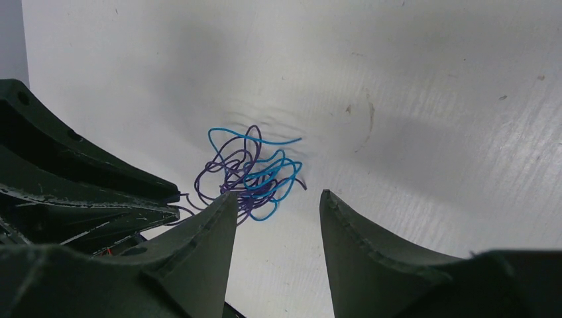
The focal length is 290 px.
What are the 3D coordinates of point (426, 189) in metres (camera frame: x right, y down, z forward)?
(0.095, 0.020, 0.179)

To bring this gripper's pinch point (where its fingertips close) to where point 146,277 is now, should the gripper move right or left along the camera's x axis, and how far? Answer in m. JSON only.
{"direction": "left", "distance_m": 0.021}

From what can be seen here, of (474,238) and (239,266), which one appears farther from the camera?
(239,266)

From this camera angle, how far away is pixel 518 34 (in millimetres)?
143

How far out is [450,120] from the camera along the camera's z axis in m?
0.166

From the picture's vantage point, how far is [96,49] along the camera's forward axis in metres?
0.366

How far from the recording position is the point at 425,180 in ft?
0.586

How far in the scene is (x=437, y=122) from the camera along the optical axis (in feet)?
0.558

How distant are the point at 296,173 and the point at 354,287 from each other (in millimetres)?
154

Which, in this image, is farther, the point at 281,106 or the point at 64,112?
the point at 64,112

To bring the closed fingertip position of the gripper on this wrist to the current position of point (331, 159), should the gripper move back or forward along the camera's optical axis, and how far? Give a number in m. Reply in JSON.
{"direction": "forward", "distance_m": 0.063}

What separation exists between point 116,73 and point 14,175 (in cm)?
25.1

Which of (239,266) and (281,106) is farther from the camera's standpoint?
(239,266)

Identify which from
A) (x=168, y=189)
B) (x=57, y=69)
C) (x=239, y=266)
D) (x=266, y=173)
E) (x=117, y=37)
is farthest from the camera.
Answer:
(x=57, y=69)

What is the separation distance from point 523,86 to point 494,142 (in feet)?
0.101

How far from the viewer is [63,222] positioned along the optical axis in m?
0.173

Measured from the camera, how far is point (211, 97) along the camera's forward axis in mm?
270

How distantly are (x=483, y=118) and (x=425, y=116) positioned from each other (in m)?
0.030

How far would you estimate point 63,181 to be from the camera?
0.157 metres

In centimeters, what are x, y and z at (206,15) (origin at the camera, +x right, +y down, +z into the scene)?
(-6.3, -12.7, 25.5)

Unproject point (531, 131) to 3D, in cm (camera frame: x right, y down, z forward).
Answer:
(13.3, -1.3, 14.6)

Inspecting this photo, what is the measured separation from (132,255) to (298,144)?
0.171 m

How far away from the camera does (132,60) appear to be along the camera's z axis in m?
0.328

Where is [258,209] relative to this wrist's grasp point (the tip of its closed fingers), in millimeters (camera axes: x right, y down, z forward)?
(-16, 29, 111)

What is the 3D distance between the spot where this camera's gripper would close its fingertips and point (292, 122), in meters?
0.090

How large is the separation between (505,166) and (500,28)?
0.241ft

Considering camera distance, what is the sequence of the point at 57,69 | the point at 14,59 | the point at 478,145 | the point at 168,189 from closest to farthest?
the point at 478,145 < the point at 168,189 < the point at 57,69 < the point at 14,59
